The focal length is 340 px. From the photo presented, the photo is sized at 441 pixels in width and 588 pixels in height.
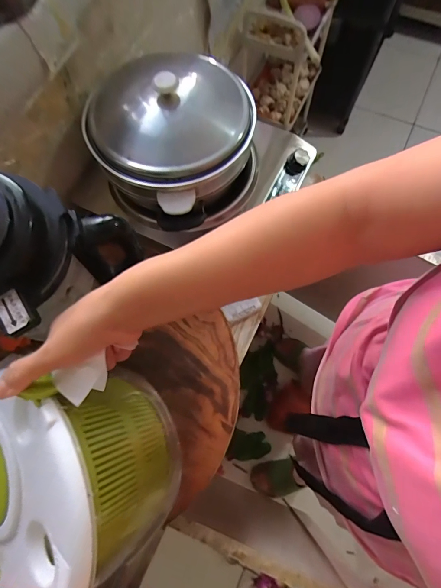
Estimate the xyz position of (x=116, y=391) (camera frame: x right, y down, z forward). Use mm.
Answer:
(-123, 116, 399)

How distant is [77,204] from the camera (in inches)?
24.96

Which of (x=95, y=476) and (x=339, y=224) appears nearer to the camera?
(x=339, y=224)

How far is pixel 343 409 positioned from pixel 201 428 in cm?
22.2

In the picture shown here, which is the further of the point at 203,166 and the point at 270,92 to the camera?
the point at 270,92

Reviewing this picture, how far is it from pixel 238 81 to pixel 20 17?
315mm

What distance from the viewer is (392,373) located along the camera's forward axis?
0.248 meters

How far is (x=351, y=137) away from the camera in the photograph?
1614 mm

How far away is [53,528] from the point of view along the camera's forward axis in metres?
0.276

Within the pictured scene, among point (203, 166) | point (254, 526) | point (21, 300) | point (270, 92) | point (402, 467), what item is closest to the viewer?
point (402, 467)

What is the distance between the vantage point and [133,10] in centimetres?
62.4

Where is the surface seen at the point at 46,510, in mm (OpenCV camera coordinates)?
(-146, 181, 282)

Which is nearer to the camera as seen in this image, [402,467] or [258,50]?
[402,467]

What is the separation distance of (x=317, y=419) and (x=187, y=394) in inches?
7.59

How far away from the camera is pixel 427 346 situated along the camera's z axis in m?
0.223

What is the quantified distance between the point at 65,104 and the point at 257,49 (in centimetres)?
75.3

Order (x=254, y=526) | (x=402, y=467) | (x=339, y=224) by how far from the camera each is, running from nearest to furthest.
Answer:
(x=402, y=467) < (x=339, y=224) < (x=254, y=526)

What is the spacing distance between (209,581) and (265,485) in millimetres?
329

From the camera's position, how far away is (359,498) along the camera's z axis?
34.9cm

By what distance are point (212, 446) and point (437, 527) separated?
1.090 feet

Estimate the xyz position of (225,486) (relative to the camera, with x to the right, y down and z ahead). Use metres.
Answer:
(0.014, 0.547, 0.960)

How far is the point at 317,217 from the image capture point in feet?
0.869

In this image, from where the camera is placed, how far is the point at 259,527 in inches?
30.30
